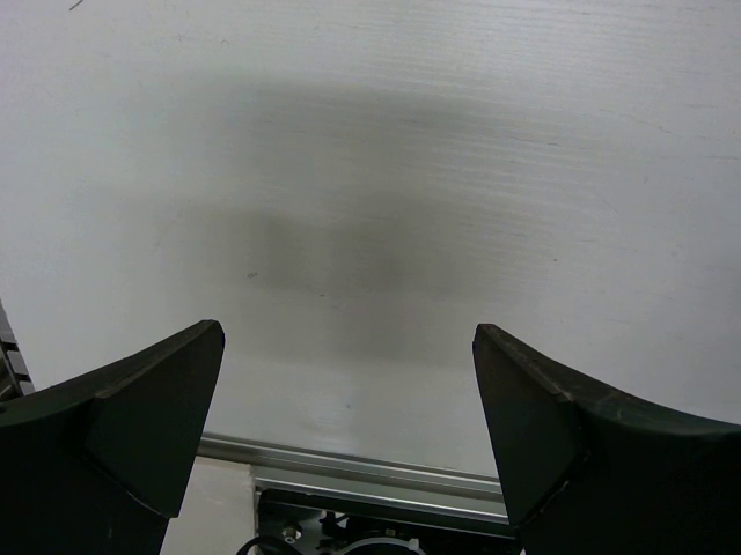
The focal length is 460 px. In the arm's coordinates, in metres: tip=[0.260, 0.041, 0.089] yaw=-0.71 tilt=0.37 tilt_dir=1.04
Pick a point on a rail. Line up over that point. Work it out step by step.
Rail: at (371, 474)
Where the gripper would land: (364, 232)
Error right in the image ≈ 0.003 m
Error up in the image ≈ -0.190 m
Image right, in the arm's axes = (cos(yaw), sin(yaw)) = (cos(-0.71), sin(-0.71)) = (0.758, -0.652)
Image up, in the arm's axes = (-sin(yaw), cos(yaw)) = (0.652, 0.758)
Move = error right * image right + error up * image up = 0.003 * (0.758, -0.652) + (-0.190) * (0.652, 0.758) = (-0.122, -0.146) m
New position = tip + move = (0.260, 0.041) + (-0.122, -0.146) = (0.138, -0.105) m
Distance to move = sqrt((-0.122)^2 + (-0.146)^2) = 0.190 m
Lined up before moving (within 0.02 m)? 0.190 >= 0.02, so no
